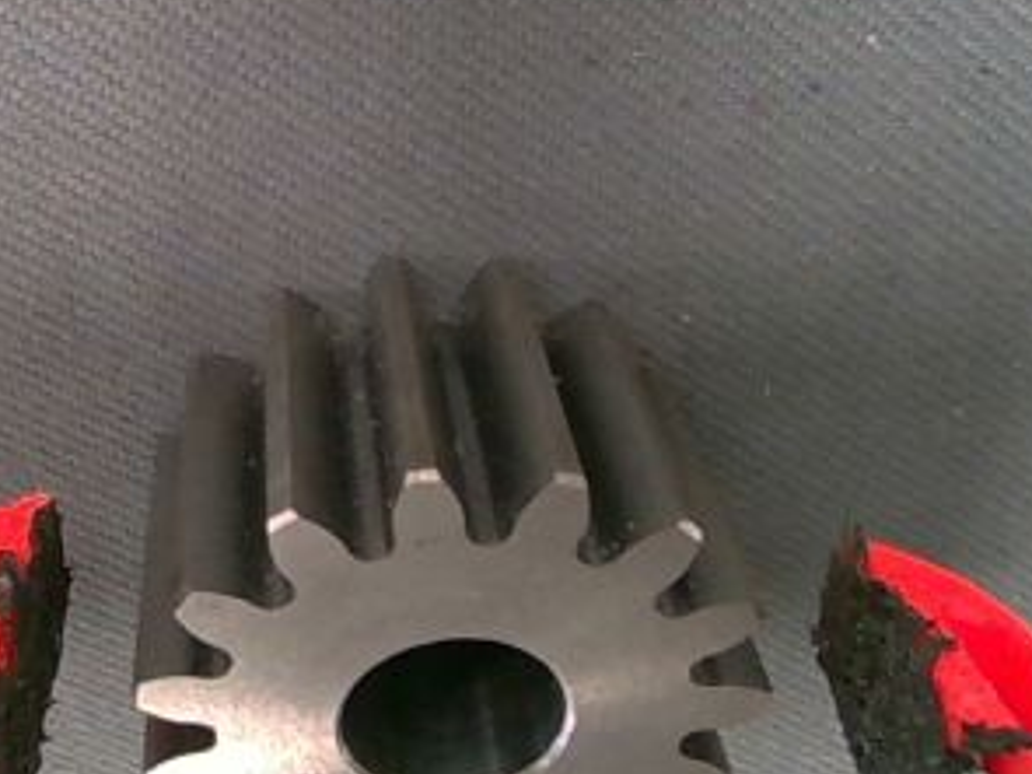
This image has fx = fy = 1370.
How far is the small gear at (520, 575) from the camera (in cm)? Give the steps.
Physical size ≈ 3.8 cm
Edges: (142, 621), (732, 550)
Size in pixels = √((732 - 142)² + (621 - 550)²) = 594 px
Distance = focal length × physical size / size in pixels = 1370 × 3.8 / 594 = 8.8 cm
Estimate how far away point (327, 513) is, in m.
0.080
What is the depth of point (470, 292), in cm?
10.2
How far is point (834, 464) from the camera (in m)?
0.115
